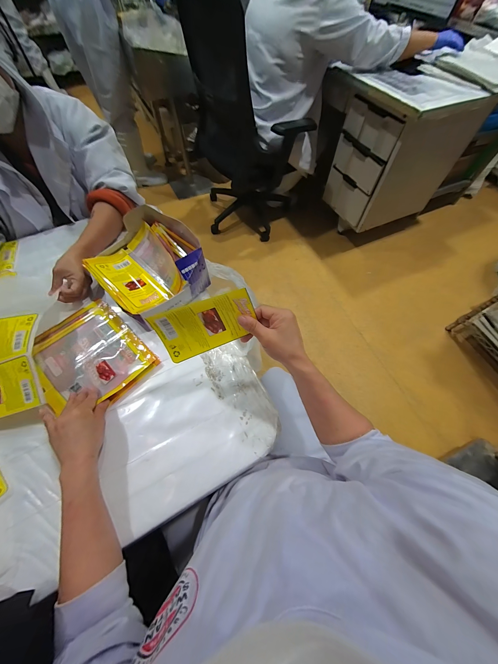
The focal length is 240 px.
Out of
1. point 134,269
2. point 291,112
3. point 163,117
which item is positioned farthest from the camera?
point 163,117

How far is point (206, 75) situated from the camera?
1.08 m

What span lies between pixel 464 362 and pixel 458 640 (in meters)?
1.48

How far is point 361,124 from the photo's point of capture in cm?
111.4

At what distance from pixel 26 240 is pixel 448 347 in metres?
1.78

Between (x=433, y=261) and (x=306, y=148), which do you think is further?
(x=433, y=261)

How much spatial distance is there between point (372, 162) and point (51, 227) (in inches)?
52.21

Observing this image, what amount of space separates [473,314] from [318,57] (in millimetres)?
1345

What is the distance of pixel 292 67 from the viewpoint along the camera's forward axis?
1.00 meters

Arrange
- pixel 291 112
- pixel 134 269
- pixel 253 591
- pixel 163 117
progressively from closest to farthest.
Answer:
pixel 253 591
pixel 134 269
pixel 291 112
pixel 163 117

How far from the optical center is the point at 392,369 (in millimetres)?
1225

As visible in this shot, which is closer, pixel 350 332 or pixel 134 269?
pixel 134 269

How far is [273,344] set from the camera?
1.040ft

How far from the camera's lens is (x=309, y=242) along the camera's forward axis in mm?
1542

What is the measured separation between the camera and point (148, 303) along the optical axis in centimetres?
50.3

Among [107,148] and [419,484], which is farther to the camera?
[107,148]

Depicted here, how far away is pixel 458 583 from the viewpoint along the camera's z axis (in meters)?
0.13

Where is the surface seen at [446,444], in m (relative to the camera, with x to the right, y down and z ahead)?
(0.889, 0.506, 1.072)

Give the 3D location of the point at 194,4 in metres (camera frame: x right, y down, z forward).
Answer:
(-0.198, -1.191, 0.865)

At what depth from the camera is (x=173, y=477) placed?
38.4 cm

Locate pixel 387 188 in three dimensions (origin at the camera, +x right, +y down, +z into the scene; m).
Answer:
(0.691, -0.717, 1.185)

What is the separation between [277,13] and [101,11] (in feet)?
2.76

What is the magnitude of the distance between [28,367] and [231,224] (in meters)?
1.57
